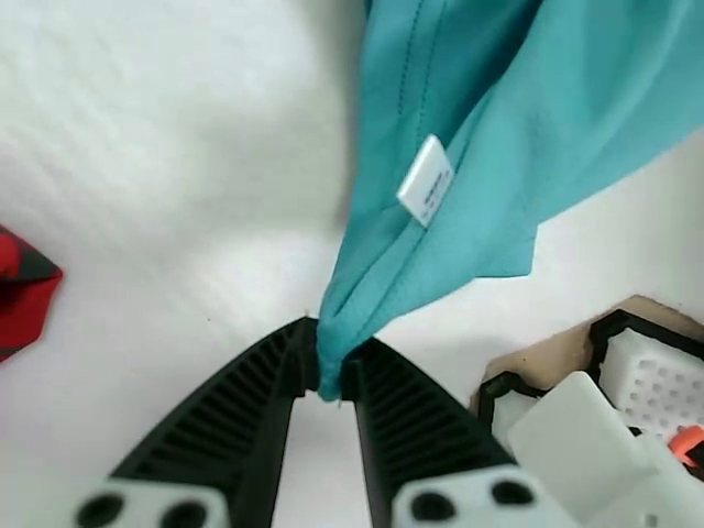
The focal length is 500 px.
[INFO] estimated 3D distance, pixel <30, 383> to pixel <105, 443>: 4.2 centimetres
[INFO] distance camera to pixel <359, 134>: 14.6 centimetres
[INFO] range to pixel <284, 370>: 11.1 centimetres
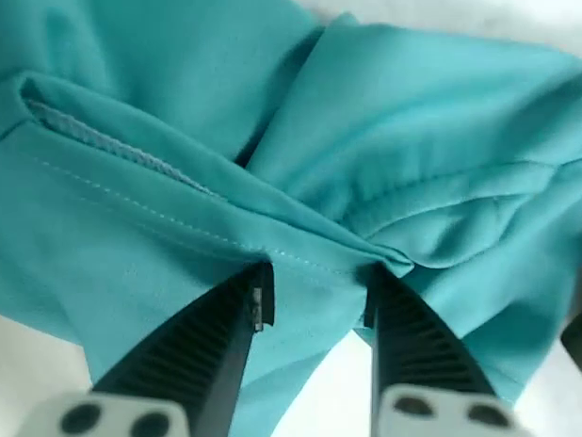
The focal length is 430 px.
[INFO] estimated 3D distance, pixel <303, 76> to the teal shirt at <269, 132>: 1.7 centimetres
[INFO] distance camera to pixel <139, 76>: 11.3 centimetres
[INFO] range to the teal shirt at <269, 132>: 11.6 centimetres
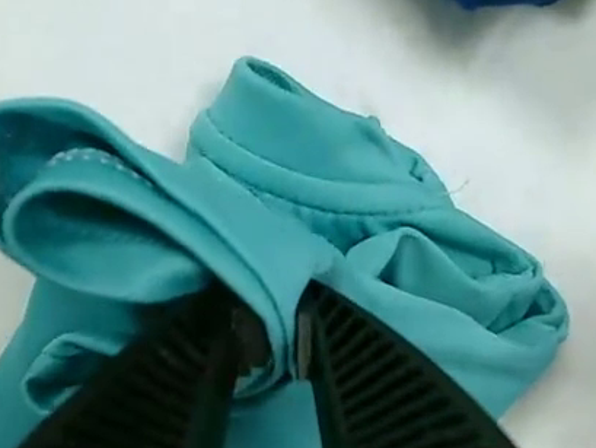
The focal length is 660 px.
[INFO] estimated 3D distance, pixel <249, 235> to the teal shirt at <354, 200>: 3.4 centimetres
[INFO] distance camera to the teal shirt at <354, 200>: 14.8 centimetres
[INFO] range to pixel <394, 221>: 15.0 centimetres
